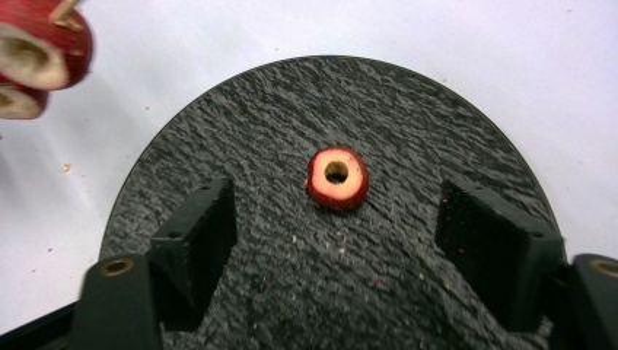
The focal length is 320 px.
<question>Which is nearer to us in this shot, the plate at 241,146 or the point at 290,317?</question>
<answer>the point at 290,317</answer>
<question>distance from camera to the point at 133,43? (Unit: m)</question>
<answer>0.226 meters</answer>
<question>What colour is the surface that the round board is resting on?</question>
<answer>The surface under the board is white.</answer>
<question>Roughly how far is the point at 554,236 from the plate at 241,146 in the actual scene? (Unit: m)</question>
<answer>0.142 meters</answer>
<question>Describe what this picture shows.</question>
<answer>A small red piece with a pale cut face and a hole through its middle sits on a round dark board between two black gripper fingers, with more red pieces partly in view at the upper left.</answer>
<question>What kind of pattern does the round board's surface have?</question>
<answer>Streaky grey and black, like slate</answer>
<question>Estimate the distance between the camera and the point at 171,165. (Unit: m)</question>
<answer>0.169 meters</answer>
